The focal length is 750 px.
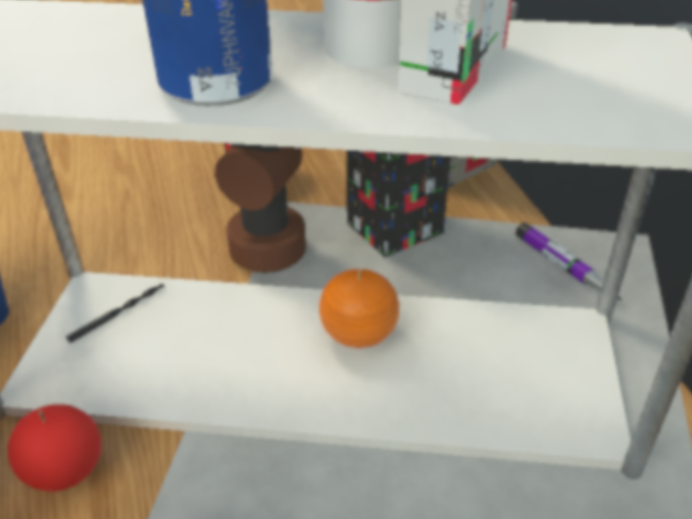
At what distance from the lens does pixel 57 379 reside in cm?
60.4

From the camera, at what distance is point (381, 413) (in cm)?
57.2

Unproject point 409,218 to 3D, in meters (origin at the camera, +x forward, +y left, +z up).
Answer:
(0.728, -0.062, 0.039)

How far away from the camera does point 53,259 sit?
745 millimetres

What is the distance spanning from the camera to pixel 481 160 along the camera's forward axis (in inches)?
33.51

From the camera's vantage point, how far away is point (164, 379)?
0.60 metres

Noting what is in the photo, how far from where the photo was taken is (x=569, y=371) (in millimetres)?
603

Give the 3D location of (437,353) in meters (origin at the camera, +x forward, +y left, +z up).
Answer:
(0.622, -0.076, -0.078)

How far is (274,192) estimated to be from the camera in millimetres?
664

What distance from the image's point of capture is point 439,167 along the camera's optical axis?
713 mm

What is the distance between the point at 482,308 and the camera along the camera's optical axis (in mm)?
665
